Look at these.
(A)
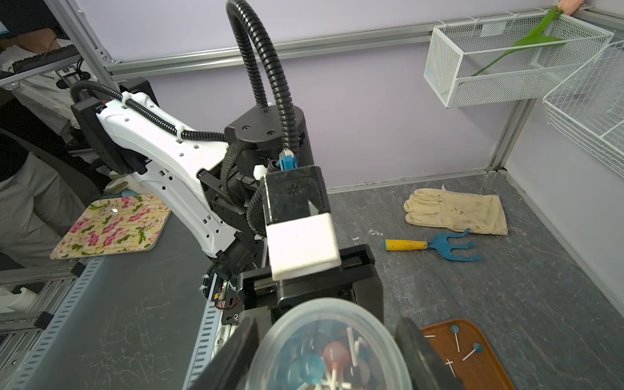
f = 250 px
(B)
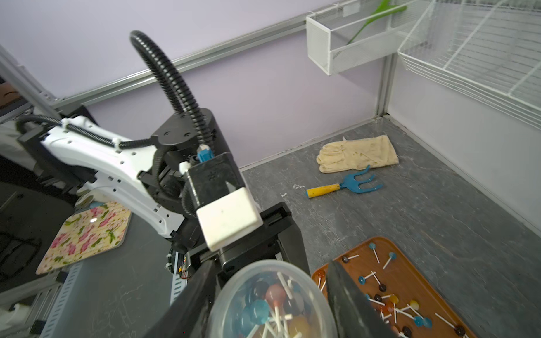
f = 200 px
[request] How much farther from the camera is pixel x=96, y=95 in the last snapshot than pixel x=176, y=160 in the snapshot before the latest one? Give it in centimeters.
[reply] 21.7 cm.
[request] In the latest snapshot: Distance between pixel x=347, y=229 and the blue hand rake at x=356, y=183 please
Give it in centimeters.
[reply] 14.1 cm.
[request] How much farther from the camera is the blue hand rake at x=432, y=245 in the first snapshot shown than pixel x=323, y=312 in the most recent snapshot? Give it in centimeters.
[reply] 50.7 cm.
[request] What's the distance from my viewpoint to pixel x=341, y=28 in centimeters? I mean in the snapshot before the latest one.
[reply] 53.2 cm.
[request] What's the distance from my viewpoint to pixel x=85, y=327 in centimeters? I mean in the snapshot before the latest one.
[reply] 58.8 cm.
